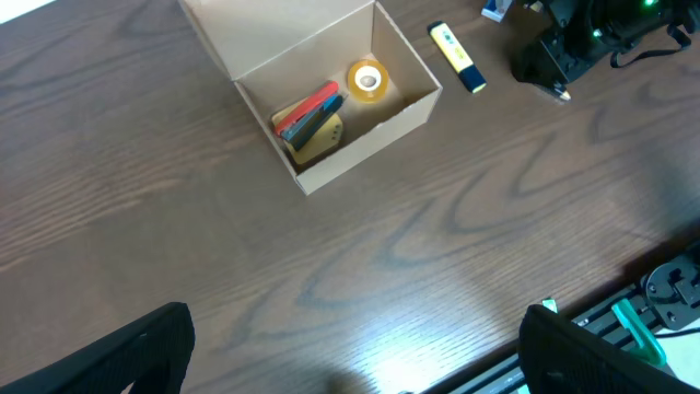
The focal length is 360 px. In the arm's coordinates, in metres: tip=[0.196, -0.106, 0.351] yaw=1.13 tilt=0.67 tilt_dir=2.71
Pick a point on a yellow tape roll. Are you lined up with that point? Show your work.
Yellow tape roll: at (368, 76)
Where the gripper would land if lowered vertically: (351, 283)
Error right in the picture ≈ 0.019 m
Error up in the picture ≈ 0.278 m
Picture right, in the arm's axes = (cos(yaw), sin(yaw)) = (cos(1.13), sin(1.13)) = (0.427, 0.904)
Picture up, in the arm's axes = (-sin(yaw), cos(yaw)) = (-0.904, 0.427)
Move = error right × picture right + error up × picture up = 0.019 × (0.427, 0.904) + 0.278 × (-0.904, 0.427) = (-0.243, 0.136) m
New position = tip + move = (0.196, -0.106) + (-0.243, 0.136) = (-0.047, 0.030) m
Distance to move = √((-0.243)² + 0.136²) = 0.278 m
Lined up (within 0.02 m)? 0.278 ≥ 0.02, so no
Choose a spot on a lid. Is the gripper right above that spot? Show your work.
Lid: at (252, 29)
Where the gripper would land if lowered vertically: (351, 283)
Error right in the picture ≈ -0.121 m
Error up in the picture ≈ 0.291 m
Picture right, in the arm's axes = (cos(yaw), sin(yaw)) = (cos(1.13), sin(1.13)) = (0.427, 0.904)
Picture up, in the arm's axes = (-sin(yaw), cos(yaw)) = (-0.904, 0.427)
Move = error right × picture right + error up × picture up = -0.121 × (0.427, 0.904) + 0.291 × (-0.904, 0.427) = (-0.315, 0.015) m
New position = tip + move = (0.196, -0.106) + (-0.315, 0.015) = (-0.119, -0.091) m
Distance to move = √((-0.315)² + 0.015²) = 0.315 m
Lined up (within 0.02 m)? 0.315 ≥ 0.02, so no
